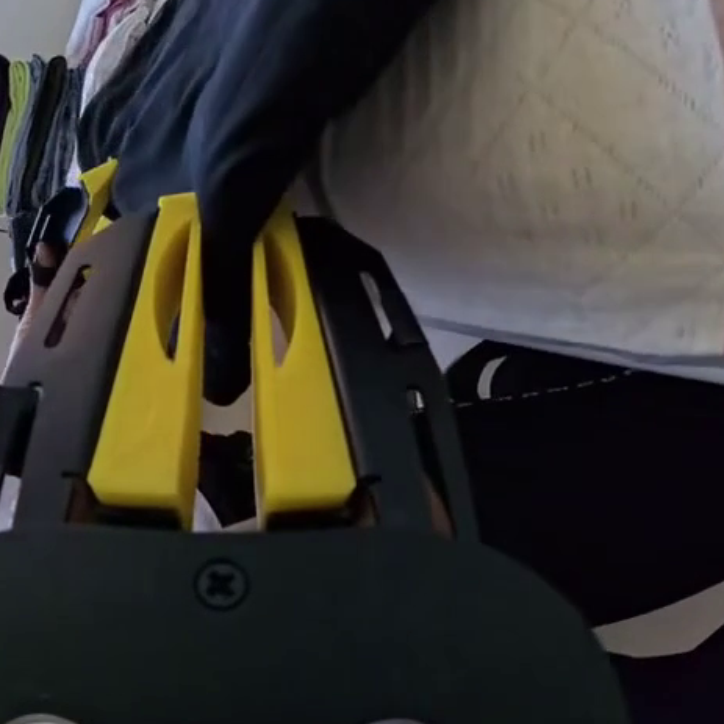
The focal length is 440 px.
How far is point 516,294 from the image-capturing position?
0.18 metres

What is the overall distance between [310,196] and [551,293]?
12.5 cm

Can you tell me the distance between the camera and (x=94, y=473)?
59 millimetres

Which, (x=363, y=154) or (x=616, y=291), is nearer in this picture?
(x=616, y=291)

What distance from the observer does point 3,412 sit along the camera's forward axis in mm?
59

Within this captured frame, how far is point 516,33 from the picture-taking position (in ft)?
0.41

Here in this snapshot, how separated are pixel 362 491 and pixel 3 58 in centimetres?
104.5

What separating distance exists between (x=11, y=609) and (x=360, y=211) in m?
0.20

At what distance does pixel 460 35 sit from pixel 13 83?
95.6 centimetres

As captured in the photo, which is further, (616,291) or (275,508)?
(616,291)

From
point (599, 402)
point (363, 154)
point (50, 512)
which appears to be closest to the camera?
point (50, 512)

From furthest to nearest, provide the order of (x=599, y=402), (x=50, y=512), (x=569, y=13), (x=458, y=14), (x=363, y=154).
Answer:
(x=599, y=402), (x=363, y=154), (x=458, y=14), (x=569, y=13), (x=50, y=512)

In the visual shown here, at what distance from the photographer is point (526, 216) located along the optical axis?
0.505 ft

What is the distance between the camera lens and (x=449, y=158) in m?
0.16

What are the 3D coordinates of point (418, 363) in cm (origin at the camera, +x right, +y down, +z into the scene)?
(1.1, 0.0, 8.6)

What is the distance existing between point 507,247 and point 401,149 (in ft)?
0.20

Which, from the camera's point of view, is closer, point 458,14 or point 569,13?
point 569,13

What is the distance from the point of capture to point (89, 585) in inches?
1.76

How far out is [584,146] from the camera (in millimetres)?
124

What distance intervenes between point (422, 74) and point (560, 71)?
60 mm

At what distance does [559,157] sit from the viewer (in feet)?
0.43

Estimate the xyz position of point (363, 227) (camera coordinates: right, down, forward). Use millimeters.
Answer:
(2, -65, 211)

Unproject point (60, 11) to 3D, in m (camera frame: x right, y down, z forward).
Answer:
(-0.875, -1.057, 0.818)
